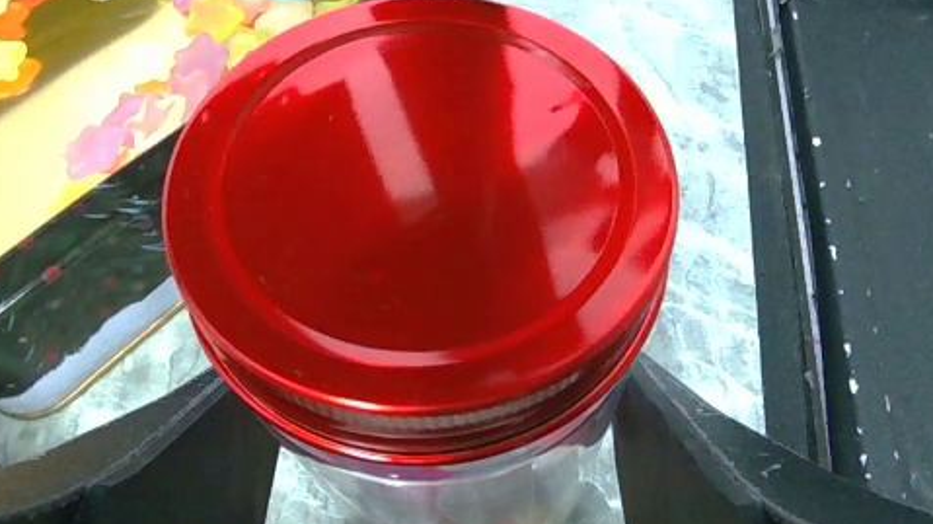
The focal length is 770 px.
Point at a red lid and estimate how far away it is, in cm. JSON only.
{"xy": [421, 195], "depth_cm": 9.0}
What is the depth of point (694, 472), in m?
0.09
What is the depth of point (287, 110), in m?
0.10
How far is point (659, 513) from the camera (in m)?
0.11
